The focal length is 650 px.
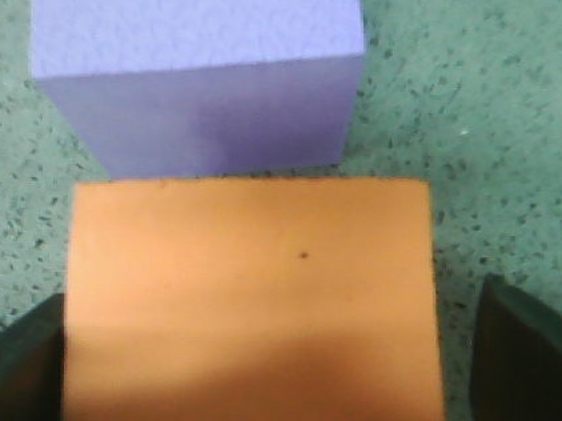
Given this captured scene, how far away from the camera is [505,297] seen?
10.6 cm

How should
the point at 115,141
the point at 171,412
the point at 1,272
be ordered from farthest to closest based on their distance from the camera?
1. the point at 1,272
2. the point at 115,141
3. the point at 171,412

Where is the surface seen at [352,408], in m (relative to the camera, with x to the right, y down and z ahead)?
(0.011, 0.029, 0.099)

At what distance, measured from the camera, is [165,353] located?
101mm

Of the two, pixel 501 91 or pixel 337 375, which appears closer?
pixel 337 375

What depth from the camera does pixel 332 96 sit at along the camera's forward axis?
0.132 meters

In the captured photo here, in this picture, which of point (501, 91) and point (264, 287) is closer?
point (264, 287)

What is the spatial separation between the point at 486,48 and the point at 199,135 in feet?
0.290

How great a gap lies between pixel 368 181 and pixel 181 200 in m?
0.031

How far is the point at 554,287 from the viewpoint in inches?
6.44

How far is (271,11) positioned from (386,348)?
0.062 m

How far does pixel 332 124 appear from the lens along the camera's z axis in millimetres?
146

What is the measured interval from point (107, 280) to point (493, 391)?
64mm

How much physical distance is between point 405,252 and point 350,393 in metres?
0.023

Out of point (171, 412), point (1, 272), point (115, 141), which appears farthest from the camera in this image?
point (1, 272)

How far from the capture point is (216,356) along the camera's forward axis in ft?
0.331

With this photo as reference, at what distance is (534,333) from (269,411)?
0.040 m

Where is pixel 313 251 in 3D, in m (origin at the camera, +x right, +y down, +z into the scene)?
(0.005, 0.006, 0.105)

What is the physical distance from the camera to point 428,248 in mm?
106

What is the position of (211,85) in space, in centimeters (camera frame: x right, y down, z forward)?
(-1.3, -2.4, 12.3)

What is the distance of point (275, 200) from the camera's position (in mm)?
107

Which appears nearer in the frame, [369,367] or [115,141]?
[369,367]

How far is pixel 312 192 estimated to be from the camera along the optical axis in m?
0.107
